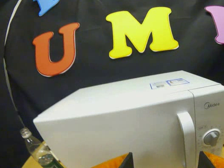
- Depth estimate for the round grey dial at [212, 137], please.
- 19.4 cm.
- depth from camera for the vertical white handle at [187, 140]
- 19.1 cm.
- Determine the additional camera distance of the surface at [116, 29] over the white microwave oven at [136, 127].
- 45.0 cm.
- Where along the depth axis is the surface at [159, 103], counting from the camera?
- 20.7 cm.
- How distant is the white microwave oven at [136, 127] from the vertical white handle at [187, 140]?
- 9.5 cm.
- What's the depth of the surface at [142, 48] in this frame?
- 66.3 cm.
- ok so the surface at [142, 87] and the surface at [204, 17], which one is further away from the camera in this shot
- The surface at [204, 17].
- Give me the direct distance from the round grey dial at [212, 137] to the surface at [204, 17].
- 74.4 cm.
